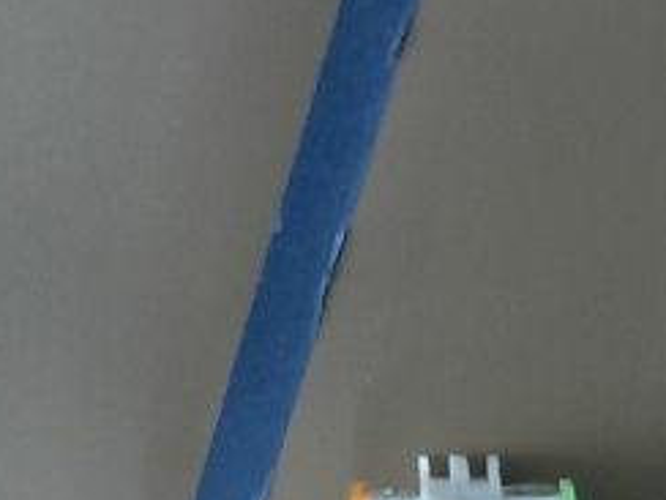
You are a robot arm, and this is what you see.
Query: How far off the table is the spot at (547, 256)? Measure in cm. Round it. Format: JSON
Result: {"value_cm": 0}
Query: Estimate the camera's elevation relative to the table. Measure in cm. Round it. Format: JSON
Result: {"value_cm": 18}
